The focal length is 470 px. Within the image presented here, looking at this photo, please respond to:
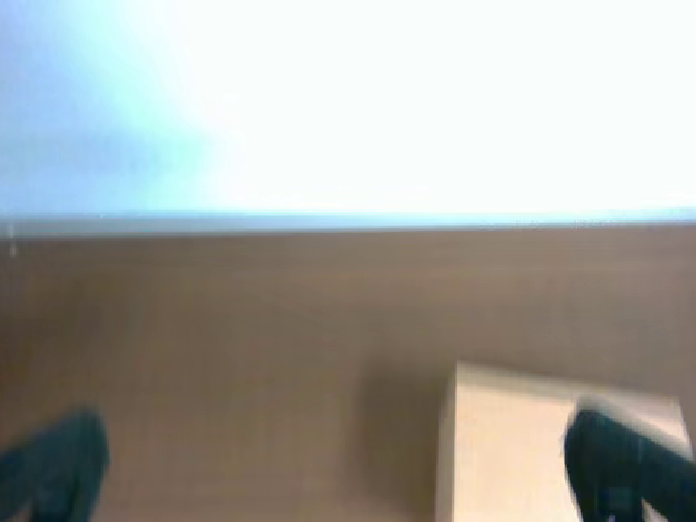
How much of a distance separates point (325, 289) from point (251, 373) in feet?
0.529

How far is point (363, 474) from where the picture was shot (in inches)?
19.13

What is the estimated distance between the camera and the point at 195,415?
529mm

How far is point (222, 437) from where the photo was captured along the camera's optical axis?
1.678 ft

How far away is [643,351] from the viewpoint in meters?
0.597

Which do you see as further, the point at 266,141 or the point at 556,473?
the point at 266,141

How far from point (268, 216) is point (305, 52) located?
0.253 metres

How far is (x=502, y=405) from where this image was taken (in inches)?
17.13

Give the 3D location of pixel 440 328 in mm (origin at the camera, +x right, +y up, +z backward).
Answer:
(120, -88, -619)

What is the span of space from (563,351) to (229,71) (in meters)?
0.532

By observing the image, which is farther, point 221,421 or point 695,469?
point 221,421

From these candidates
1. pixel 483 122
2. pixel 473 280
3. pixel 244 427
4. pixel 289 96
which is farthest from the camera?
pixel 473 280

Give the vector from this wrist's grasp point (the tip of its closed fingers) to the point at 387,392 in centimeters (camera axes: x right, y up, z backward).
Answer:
(4.9, -12.0, -45.8)

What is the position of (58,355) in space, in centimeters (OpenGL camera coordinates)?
(-36.5, -12.0, -58.2)

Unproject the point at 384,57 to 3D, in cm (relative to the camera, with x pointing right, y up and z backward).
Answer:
(4.2, 23.6, -54.5)

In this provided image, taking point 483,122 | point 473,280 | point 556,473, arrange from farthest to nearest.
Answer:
1. point 473,280
2. point 483,122
3. point 556,473

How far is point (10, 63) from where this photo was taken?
52.4 centimetres

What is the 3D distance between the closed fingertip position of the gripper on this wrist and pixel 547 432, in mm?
386

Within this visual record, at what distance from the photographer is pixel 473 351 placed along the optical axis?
0.594 m

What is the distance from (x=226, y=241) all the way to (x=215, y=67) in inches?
10.79

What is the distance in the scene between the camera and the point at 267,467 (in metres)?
0.489

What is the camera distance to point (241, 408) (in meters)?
0.537

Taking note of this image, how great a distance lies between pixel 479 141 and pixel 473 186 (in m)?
0.075

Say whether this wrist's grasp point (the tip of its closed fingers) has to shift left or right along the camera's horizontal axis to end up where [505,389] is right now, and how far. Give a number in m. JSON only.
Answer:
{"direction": "right", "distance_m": 0.152}

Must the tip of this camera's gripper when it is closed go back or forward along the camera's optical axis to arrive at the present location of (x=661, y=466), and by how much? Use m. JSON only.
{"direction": "back", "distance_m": 0.027}

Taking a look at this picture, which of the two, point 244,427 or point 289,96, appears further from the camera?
point 289,96

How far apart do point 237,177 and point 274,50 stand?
188 mm
